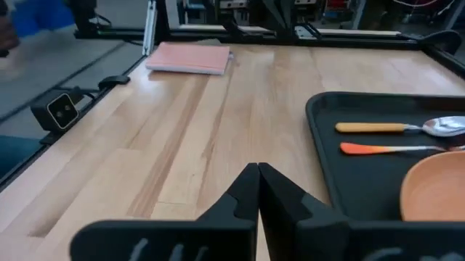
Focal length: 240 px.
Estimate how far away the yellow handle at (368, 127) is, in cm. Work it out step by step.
True span ≈ 9.8 cm
Endpoints: (336, 127), (404, 127)
Span in the image = 404 - 336 = 68 px
Distance = focal length × true span / span in the image = 240 × 9.8 / 68 = 34.6 cm
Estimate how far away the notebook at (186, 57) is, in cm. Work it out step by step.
True span ≈ 17.9 cm
Endpoints: (150, 55), (226, 60)
Span in the image = √((226 - 150)² + (60 - 55)²) = 76 px
Distance = focal length × true span / span in the image = 240 × 17.9 / 76 = 56.5 cm
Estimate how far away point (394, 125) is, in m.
0.343
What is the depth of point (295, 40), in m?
0.649
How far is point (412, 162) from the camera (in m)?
0.303
